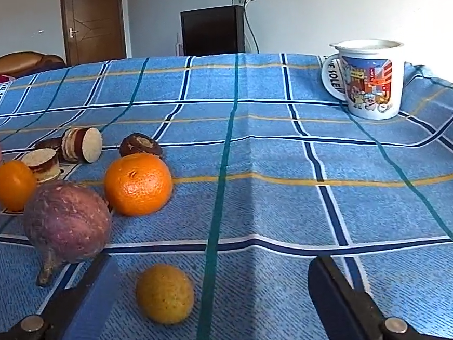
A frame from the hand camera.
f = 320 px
Operator: Ranking the objects by how close they appear to the image's bottom edge, closest first, does the printed mug rank above the yellow-brown round fruit at x=165, y=294?
Robot: no
Operator: If only the left half of the picture were blacked out, would the large orange at x=138, y=183 be mostly blacked out too?
Robot: yes
Operator: Considering only the yellow-brown round fruit at x=165, y=294 and the printed mug, is the yellow-brown round fruit at x=165, y=294 in the foreground or the background?
Robot: the foreground
Operator: Would a robot be mistaken if it reported that the printed mug appears left of the large orange at x=138, y=183 in the camera image?
Robot: yes
Operator: Sweeping upward from the bottom border of the picture, would the printed mug be reached before the large orange at x=138, y=183?
Robot: no
Operator: If the arm must approach the yellow-brown round fruit at x=165, y=294 from the side without crossing over the printed mug in the image, should it come from the right or left?
Robot: left
